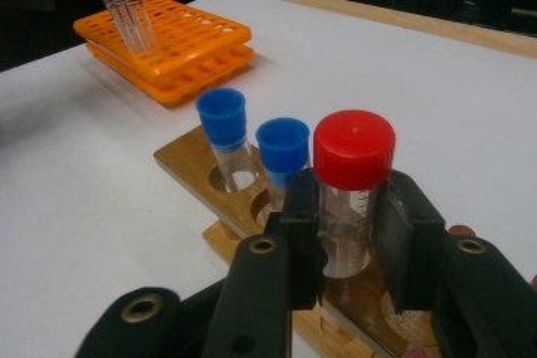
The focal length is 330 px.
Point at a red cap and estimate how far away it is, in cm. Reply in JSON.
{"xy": [354, 134], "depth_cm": 7.1}
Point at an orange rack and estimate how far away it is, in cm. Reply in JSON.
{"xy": [200, 55], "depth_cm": 32.6}
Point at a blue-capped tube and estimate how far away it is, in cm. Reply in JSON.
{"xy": [220, 103], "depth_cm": 11.1}
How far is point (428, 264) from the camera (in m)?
0.073
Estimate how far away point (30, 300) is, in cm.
20.4
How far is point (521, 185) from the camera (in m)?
0.229
